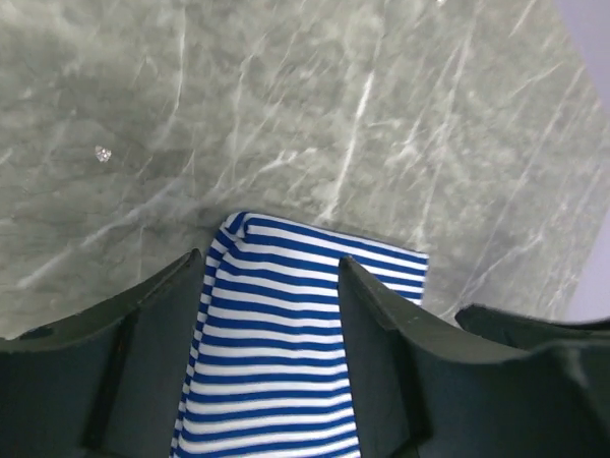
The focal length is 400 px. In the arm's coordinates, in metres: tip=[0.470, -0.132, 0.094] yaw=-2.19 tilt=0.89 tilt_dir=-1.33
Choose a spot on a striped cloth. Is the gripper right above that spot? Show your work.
Striped cloth: at (267, 386)
Going straight down, the gripper lands at: (184, 221)
Offset right in the image ~ 0.050 m
Offset up in the image ~ -0.120 m
Image right, in the arm's axes = (cos(yaw), sin(yaw)) = (cos(-2.19), sin(-2.19)) = (-0.580, -0.814)
Image up, in the arm's axes = (-sin(yaw), cos(yaw)) = (0.814, -0.580)
Move = offset right * image right + offset up * image up = 0.050 * (-0.580, -0.814) + (-0.120) * (0.814, -0.580) = (-0.127, 0.029) m
New position = tip + move = (0.470, -0.132) + (-0.127, 0.029) = (0.343, -0.103) m
Length of the move = sqrt((-0.127)**2 + 0.029**2) = 0.130 m
Lined up (within 0.02 m)? 0.130 >= 0.02, so no
